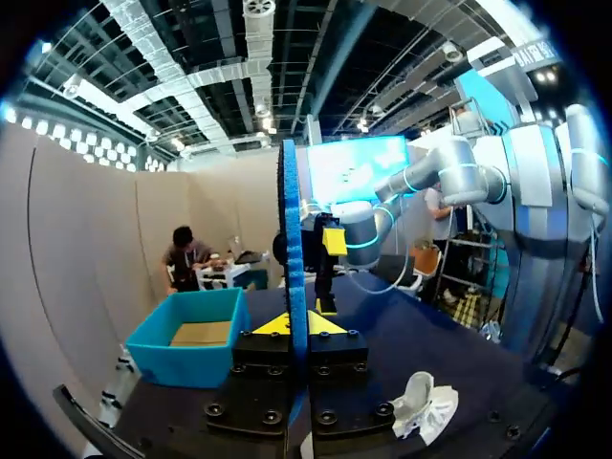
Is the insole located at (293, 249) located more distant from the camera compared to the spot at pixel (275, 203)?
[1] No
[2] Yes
[1]

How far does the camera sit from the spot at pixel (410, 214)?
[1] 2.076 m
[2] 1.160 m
[1]

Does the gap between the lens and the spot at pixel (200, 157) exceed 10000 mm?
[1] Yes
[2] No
[2]

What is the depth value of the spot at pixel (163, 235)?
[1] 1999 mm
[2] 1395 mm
[1]

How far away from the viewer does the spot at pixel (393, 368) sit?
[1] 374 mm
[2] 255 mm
[1]

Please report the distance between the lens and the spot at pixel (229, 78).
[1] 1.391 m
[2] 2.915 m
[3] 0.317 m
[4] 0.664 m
[2]

